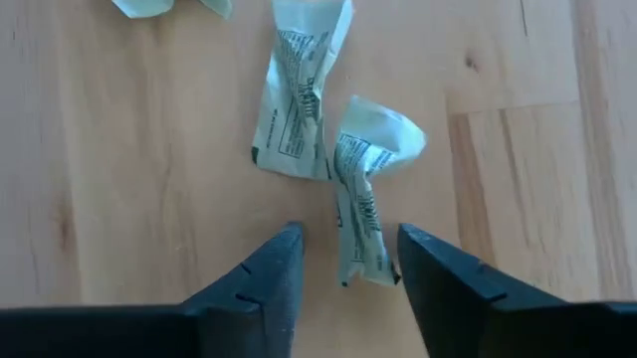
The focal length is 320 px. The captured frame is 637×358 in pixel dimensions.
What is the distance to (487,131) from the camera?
10.3 cm

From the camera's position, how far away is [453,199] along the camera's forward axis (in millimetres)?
104

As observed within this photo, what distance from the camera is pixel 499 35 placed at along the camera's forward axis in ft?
0.333

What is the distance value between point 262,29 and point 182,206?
64 mm

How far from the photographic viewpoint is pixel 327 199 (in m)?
0.106

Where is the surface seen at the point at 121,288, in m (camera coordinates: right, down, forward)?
(-0.068, 0.037, 0.109)

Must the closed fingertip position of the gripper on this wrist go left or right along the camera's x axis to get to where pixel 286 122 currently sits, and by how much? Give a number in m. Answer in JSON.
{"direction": "left", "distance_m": 0.022}

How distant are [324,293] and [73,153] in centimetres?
9.8

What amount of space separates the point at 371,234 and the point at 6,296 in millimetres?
128

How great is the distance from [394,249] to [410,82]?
2.14 inches

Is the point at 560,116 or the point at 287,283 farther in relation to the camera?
the point at 560,116

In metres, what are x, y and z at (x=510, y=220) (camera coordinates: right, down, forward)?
(0.061, 0.013, 0.103)

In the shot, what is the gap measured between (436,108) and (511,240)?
49 millimetres

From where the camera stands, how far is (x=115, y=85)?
107 millimetres

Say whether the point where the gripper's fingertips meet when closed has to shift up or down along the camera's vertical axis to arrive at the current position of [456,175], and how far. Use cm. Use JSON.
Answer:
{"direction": "up", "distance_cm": 2.0}

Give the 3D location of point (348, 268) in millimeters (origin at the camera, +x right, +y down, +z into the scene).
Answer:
(9, 28, 103)

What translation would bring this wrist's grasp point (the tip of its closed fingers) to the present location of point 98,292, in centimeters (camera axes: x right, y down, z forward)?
(-8.7, 2.0, 0.0)

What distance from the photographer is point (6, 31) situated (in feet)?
0.353

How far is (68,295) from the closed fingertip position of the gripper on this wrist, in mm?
100

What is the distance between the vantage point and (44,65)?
10.8 centimetres

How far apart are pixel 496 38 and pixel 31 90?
0.508 ft

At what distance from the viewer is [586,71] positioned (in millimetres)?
101

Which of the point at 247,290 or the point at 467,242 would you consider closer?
the point at 247,290

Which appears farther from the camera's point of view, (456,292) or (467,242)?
(467,242)

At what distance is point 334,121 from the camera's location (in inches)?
4.11
